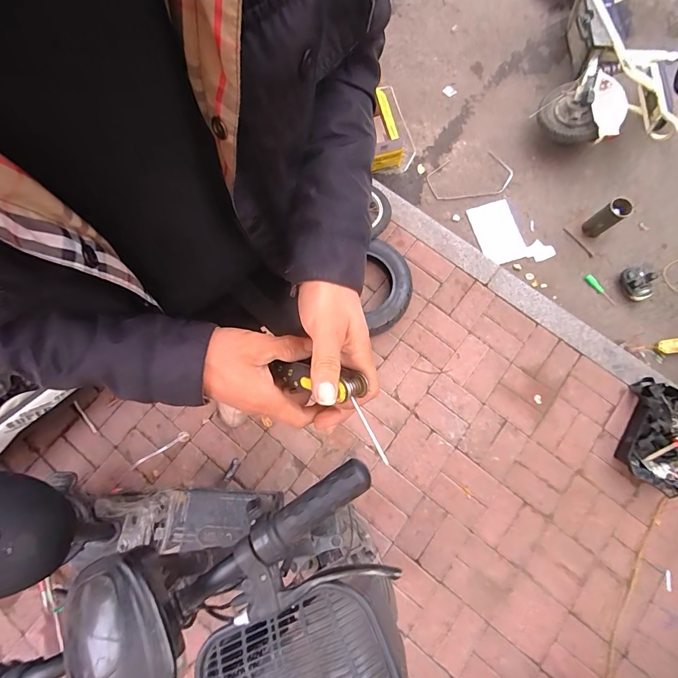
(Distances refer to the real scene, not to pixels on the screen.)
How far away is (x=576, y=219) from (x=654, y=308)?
494mm

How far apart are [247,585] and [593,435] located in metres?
1.415

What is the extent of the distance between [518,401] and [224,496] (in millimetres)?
1068

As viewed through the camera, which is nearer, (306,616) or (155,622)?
(155,622)

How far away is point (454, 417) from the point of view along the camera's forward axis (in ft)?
4.418

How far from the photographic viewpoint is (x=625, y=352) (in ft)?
4.570

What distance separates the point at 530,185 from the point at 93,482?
2199mm

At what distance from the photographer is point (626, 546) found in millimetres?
1256

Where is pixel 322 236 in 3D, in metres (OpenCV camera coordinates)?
(-0.014, -0.090, 0.308)

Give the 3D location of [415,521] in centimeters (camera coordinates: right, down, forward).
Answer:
(26.6, 62.7, 127.2)

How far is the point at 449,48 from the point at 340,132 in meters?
2.027

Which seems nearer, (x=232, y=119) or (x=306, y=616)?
(x=232, y=119)

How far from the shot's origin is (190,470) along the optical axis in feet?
4.330

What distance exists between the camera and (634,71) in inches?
55.67

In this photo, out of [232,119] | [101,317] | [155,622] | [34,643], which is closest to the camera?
[232,119]

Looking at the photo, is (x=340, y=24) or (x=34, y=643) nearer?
(x=340, y=24)

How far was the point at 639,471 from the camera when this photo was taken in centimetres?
125.9

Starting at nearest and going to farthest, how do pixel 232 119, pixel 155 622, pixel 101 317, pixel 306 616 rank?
pixel 232 119 < pixel 101 317 < pixel 155 622 < pixel 306 616

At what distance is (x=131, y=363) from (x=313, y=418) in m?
0.168

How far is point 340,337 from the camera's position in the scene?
0.304 metres

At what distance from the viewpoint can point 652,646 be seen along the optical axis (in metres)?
1.195

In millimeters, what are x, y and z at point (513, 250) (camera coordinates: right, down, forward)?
(793, -409, 1618)

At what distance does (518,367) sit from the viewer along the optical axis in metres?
1.373
